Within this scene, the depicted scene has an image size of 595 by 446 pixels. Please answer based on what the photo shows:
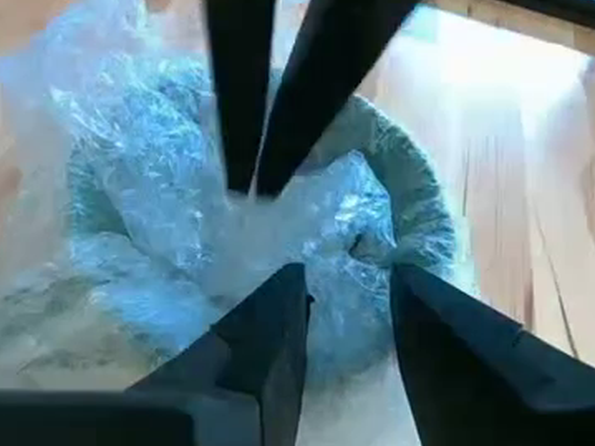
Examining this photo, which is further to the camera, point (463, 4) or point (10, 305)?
point (463, 4)

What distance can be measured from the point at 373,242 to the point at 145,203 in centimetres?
6.1

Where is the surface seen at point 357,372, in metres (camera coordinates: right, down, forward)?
(0.013, 0.032, 0.117)

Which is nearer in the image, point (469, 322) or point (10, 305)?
point (469, 322)

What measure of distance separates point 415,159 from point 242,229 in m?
0.047

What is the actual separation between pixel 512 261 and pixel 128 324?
0.181 metres

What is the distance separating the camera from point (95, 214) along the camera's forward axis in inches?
5.60

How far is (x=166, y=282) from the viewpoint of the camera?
0.441 feet

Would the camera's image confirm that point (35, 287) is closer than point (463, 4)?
Yes

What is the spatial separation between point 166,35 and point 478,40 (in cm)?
19.1

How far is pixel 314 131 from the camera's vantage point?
107 mm

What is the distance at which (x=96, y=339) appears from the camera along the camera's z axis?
0.127 metres

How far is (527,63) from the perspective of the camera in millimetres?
329

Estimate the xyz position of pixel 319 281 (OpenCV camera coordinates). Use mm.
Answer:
(5, 13, 123)

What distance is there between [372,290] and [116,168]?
7.6 centimetres

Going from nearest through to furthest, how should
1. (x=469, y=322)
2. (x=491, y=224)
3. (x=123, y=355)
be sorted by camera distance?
(x=469, y=322) → (x=123, y=355) → (x=491, y=224)

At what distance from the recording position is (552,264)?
24.7cm

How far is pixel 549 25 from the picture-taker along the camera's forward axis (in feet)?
1.177

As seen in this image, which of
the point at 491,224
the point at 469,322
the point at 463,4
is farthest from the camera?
the point at 463,4

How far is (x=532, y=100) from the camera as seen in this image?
1.016ft

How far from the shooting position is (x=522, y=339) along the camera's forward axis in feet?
0.239

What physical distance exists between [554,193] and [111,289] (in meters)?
0.227

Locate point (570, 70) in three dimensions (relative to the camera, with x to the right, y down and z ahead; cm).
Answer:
(17.1, -9.5, 33.3)
